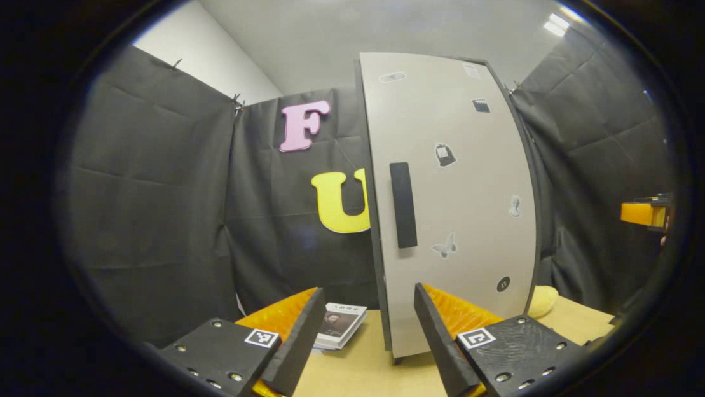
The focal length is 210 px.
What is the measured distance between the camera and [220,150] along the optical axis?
38.70 inches

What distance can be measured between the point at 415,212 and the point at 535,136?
111.0 centimetres

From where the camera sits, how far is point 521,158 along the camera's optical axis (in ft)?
1.20

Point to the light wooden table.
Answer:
(351, 380)

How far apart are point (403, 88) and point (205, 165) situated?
3.377 feet

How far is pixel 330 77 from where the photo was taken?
232.8cm

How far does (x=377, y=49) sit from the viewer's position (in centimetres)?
171.6

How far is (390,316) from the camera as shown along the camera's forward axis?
38.7 centimetres

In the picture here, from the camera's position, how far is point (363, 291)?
89.7 cm

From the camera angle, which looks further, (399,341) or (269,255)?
(269,255)

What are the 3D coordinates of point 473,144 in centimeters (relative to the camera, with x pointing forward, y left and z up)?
(38.9, -27.5, 14.0)

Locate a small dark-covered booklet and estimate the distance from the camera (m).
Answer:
(339, 324), 0.578 m

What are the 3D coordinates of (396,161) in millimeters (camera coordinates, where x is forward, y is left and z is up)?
(410, -91, 88)

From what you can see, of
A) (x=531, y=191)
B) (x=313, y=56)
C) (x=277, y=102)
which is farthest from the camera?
(x=313, y=56)

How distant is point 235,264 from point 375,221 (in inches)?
37.61

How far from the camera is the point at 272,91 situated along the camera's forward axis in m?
2.28

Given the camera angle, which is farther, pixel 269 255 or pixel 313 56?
pixel 313 56

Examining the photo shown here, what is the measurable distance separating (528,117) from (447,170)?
109.2 centimetres

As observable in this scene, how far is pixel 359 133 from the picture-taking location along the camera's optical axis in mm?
1040

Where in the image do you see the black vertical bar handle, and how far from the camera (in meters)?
(403, 205), 0.392 meters

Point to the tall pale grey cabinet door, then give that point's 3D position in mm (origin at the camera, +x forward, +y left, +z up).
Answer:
(453, 202), at (386, -210, -11)
